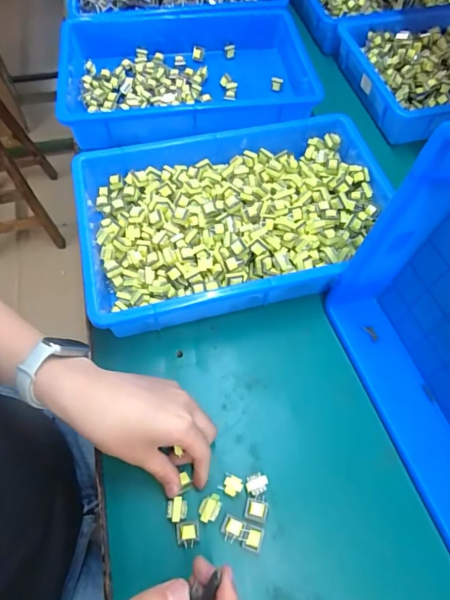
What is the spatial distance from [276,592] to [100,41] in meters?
0.781

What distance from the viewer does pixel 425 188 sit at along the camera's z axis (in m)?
0.330

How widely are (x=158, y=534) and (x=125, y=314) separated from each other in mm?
202

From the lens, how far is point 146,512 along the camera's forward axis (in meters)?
0.378

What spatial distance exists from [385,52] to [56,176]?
1.219m

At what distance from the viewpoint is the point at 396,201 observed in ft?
1.101

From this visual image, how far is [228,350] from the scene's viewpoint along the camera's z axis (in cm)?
45.5

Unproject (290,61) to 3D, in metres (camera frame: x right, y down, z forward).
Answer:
(0.111, -0.405, 0.696)

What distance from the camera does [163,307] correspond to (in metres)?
0.406

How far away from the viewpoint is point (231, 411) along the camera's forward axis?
41.6 cm

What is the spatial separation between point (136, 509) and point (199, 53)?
69.0 cm

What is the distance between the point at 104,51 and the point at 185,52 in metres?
0.133

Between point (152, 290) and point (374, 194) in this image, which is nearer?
point (152, 290)

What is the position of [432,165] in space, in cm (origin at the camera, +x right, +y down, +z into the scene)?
(15.5, -10.1, 30.4)

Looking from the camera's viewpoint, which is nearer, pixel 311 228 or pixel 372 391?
pixel 372 391

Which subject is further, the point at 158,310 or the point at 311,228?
the point at 311,228

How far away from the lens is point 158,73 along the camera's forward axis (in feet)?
2.174

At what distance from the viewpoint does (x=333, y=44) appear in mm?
693

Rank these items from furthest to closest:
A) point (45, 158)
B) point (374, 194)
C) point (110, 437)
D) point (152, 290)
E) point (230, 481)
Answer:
point (45, 158) > point (374, 194) > point (152, 290) > point (230, 481) > point (110, 437)

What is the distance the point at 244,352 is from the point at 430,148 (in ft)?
0.867

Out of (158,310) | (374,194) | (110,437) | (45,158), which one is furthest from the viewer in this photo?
(45,158)

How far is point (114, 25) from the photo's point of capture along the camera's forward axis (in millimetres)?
659

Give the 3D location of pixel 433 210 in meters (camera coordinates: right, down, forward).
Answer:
(0.181, -0.078, 0.353)
